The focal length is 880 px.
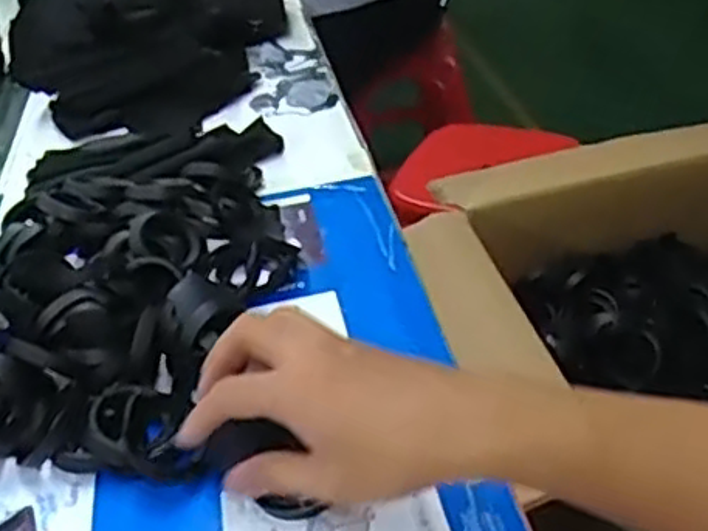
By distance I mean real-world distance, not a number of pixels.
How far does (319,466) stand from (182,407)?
0.559ft

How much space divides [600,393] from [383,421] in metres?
0.113

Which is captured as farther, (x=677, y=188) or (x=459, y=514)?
(x=677, y=188)

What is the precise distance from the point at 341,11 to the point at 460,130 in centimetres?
59.4

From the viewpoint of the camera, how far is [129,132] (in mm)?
999

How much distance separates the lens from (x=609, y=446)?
1.425 ft

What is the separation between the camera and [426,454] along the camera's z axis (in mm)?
444

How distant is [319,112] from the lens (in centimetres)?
99.4

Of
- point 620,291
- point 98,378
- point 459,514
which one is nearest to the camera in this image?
point 459,514

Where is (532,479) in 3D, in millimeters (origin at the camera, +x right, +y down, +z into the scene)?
(89, 105, 445)

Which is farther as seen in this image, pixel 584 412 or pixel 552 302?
pixel 552 302

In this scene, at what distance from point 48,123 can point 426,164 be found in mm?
603

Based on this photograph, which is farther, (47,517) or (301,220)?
(301,220)

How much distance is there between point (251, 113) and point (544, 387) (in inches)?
25.75

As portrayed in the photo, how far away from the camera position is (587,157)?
107.9 cm

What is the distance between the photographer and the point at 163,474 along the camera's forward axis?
1.872 feet

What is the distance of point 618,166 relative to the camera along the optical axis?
1.071 meters

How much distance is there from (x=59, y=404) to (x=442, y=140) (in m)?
0.919

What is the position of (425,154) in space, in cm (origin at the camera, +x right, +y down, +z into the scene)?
(11.7, -18.3, 142.4)

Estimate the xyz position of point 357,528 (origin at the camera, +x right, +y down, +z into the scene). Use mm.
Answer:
(2, 153, 531)

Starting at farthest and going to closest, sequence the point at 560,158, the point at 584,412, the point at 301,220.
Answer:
the point at 560,158
the point at 301,220
the point at 584,412

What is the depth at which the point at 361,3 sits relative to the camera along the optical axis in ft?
6.100

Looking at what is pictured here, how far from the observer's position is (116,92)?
1019 mm
